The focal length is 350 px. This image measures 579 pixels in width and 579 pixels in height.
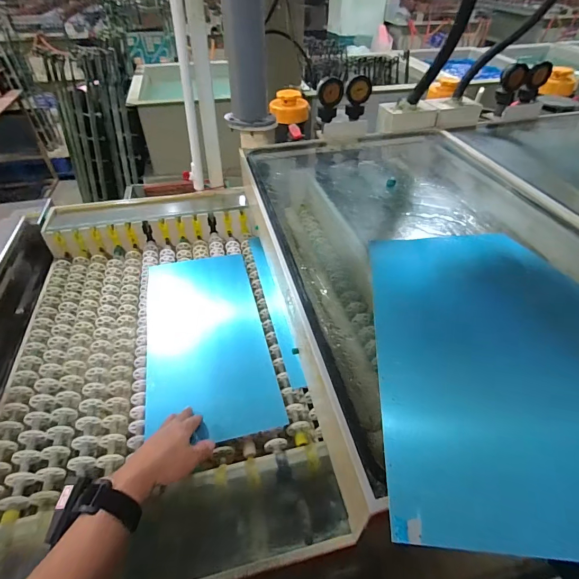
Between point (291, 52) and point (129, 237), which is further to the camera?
point (291, 52)

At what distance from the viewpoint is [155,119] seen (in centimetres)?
232.9

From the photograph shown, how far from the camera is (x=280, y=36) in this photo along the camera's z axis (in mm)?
1899

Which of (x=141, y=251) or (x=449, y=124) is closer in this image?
(x=141, y=251)

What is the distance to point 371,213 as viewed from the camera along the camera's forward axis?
0.87 metres

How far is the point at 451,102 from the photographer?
1.17 metres

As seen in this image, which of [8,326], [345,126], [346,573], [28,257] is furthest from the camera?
[345,126]

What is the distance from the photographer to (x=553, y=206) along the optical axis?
0.80 metres

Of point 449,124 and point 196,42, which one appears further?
point 449,124

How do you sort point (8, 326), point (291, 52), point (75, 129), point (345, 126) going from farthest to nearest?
point (75, 129) > point (291, 52) > point (345, 126) > point (8, 326)

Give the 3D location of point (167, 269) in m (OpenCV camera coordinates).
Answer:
(-0.328, -0.053, 0.947)

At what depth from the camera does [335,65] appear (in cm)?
244.7

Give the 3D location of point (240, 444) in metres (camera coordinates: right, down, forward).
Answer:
(-0.084, 0.265, 0.603)

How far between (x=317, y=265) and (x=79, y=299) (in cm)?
59.6

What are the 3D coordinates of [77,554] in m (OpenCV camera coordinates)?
(-0.207, 0.259, 0.345)

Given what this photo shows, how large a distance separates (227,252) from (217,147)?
13.15 inches

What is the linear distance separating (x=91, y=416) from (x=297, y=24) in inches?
82.41

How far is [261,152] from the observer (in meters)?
1.04

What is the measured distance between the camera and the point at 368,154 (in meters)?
1.16

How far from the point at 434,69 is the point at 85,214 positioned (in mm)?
1086

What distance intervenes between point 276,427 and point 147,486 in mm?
247

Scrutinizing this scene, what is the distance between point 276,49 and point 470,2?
1316mm

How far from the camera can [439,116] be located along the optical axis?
1.16 m
